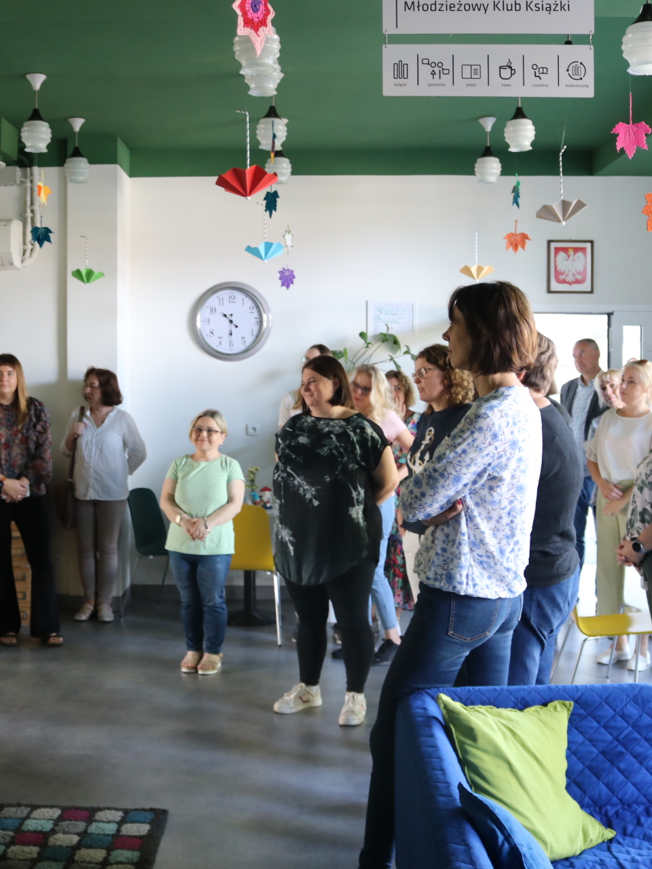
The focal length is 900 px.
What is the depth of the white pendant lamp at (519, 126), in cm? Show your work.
Edges: (520, 105), (520, 152)
Physical size ~ 26.6 cm
Size in the image = 152 - 105 = 47 px
Distance from the camera = focal length * physical size / size in the image = 900 * 26.6 / 47 = 509.4 cm
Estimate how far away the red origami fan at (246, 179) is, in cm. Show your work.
Edges: (216, 184), (277, 177)
Physical size ~ 32.9 cm
Size in the image = sqrt((277 - 216)**2 + (184 - 177)**2) = 61 px
Distance from the camera = focal length * physical size / size in the image = 900 * 32.9 / 61 = 485.4 cm
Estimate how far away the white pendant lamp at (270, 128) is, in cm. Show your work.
Edges: (272, 104), (272, 151)
Physical size ~ 25.4 cm
Size in the image = 151 - 104 = 47 px
Distance from the camera = focal length * physical size / size in the image = 900 * 25.4 / 47 = 486.4 cm
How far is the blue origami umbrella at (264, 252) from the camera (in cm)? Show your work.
Edges: (251, 254), (283, 244)
Physical size ~ 22.7 cm
Size in the image = sqrt((283 - 251)**2 + (254 - 244)**2) = 34 px
Distance from the camera = focal length * physical size / size in the image = 900 * 22.7 / 34 = 600.9 cm
